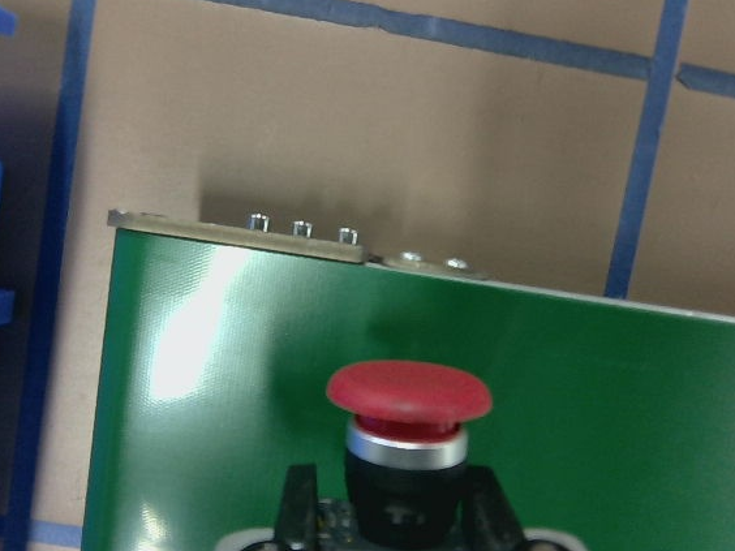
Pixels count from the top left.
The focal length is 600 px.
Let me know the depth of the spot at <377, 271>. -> Close to 18.7 centimeters.
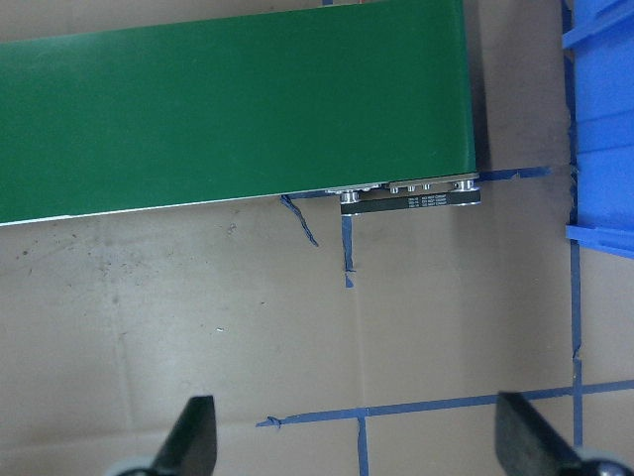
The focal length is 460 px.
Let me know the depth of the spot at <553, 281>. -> Close to 48.7 centimeters.
